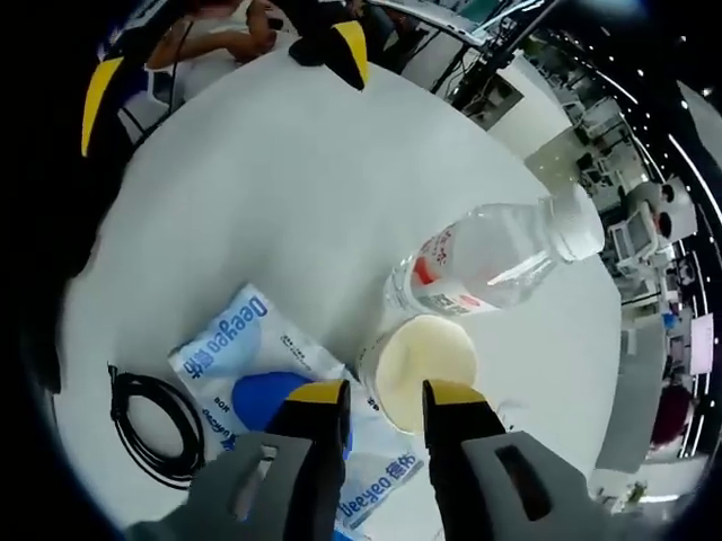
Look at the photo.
[INFO] range to point <578, 295>: 376 mm.
[INFO] closer one (the paper cup near <420, 370>, the white table near <293, 180>): The paper cup.
[INFO] distance from camera to point <191, 234>: 171 mm.
[INFO] point <485, 89> z distance from camera: 1309 mm.
[INFO] farther object (point <352, 263> | point <420, 73>): Point <420, 73>.
[INFO] point <323, 264> z-depth: 212 mm.
[INFO] point <336, 250> range from camera: 219 mm.
